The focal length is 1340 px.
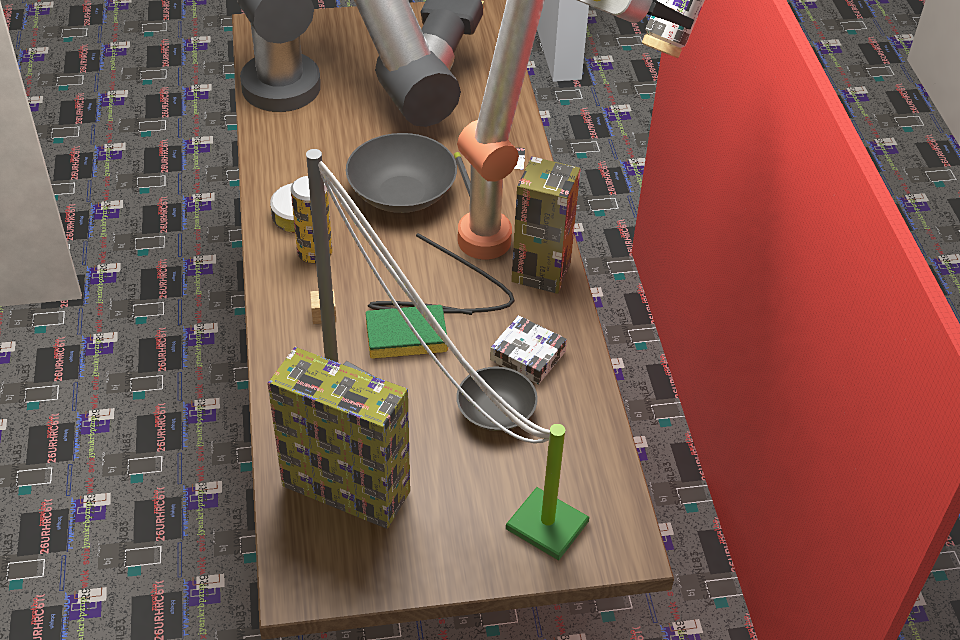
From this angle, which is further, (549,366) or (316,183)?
(549,366)

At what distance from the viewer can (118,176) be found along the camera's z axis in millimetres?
3204

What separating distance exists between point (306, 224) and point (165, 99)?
1621 millimetres

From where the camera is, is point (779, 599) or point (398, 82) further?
point (779, 599)

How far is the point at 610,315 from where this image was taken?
2.93 m

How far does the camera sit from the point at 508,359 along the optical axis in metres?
1.86

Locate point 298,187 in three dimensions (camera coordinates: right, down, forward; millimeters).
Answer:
(-260, -190, 1922)

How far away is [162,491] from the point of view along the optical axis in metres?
2.59

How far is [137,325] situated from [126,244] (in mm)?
258

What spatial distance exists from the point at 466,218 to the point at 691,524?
87.4 centimetres

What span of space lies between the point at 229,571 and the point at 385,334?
80.8cm

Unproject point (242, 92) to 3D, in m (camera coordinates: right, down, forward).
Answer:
(-0.403, -0.386, 2.271)

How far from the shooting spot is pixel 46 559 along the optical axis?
2.48 m

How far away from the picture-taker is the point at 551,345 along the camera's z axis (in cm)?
186.8

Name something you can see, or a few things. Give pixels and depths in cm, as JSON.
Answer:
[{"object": "bowl", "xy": [506, 388], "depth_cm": 184.0}, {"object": "sponge", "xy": [399, 336], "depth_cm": 187.7}]

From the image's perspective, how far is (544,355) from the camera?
185.5cm

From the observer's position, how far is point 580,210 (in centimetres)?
316.3

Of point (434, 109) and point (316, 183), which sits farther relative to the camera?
point (434, 109)
